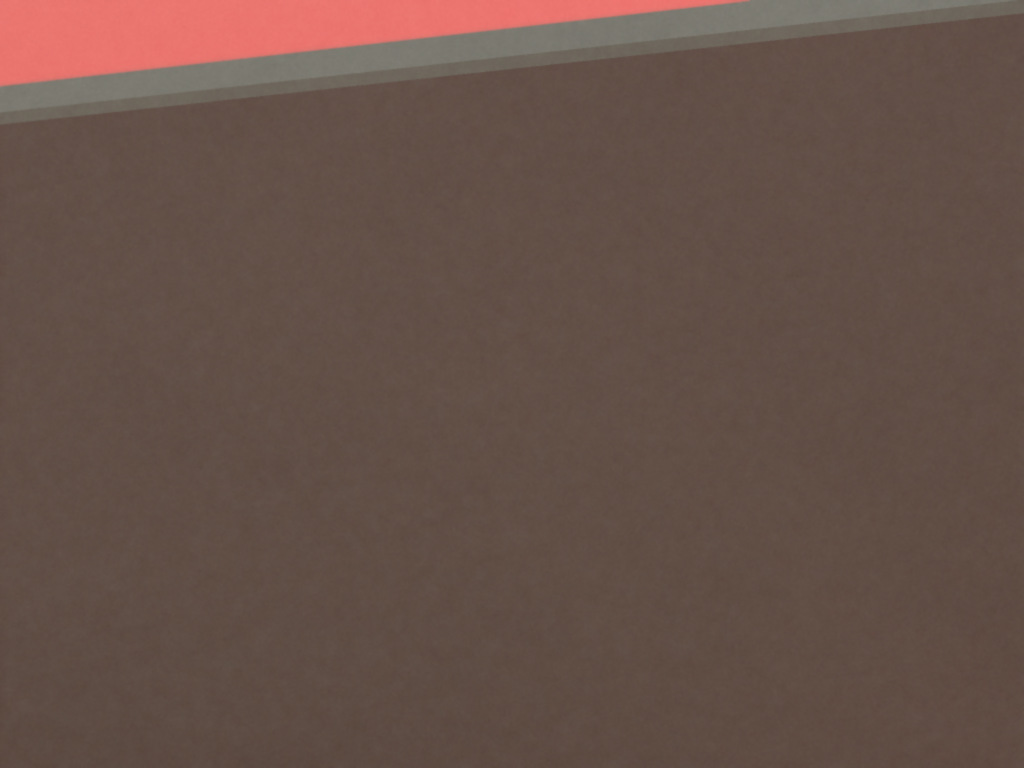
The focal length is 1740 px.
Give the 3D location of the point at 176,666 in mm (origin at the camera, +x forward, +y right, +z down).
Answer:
(272, -52, 44)

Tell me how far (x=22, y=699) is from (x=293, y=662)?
49 mm

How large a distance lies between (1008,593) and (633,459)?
0.186ft

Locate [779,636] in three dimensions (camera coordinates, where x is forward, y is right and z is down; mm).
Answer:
(251, 39, 36)

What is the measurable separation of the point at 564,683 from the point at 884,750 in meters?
0.050

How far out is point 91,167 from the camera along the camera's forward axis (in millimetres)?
206

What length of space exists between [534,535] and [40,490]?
0.231 feet

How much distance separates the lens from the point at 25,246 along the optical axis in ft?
0.707

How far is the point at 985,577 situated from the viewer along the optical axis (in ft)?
0.781

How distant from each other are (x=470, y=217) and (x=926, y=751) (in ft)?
0.390

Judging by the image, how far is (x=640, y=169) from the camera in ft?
0.649

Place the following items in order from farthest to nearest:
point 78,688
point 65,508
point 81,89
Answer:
point 78,688, point 65,508, point 81,89

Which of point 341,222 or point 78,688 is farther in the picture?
point 78,688

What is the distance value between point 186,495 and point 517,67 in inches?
3.42

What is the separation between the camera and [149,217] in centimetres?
21.0

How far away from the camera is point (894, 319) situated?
0.209 metres

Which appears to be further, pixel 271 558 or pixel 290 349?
pixel 271 558

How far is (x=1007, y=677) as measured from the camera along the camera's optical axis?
25.2cm

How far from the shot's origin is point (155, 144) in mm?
203

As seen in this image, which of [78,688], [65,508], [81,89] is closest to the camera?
[81,89]

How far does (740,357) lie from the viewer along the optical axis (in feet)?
0.707

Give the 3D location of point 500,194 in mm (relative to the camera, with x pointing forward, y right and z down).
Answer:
(202, -1, -22)
